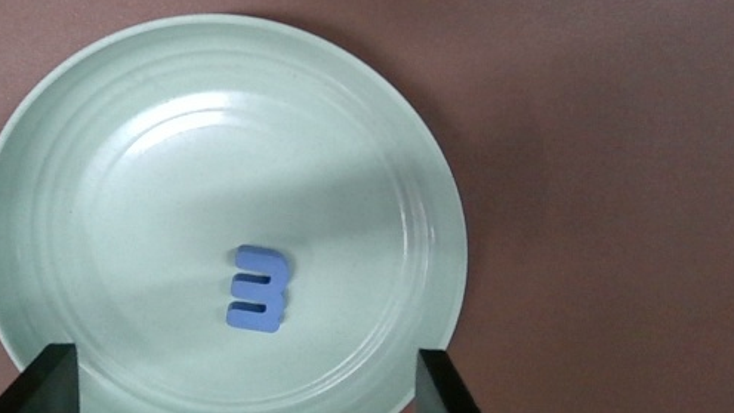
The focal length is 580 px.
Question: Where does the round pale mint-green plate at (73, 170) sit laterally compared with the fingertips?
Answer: Left 0.081 meters.

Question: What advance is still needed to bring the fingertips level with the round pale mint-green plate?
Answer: 0.087 meters.

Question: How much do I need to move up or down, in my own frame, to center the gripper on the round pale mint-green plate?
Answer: Up 0.050 meters.

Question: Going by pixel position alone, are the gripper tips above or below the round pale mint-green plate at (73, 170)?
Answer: Below.

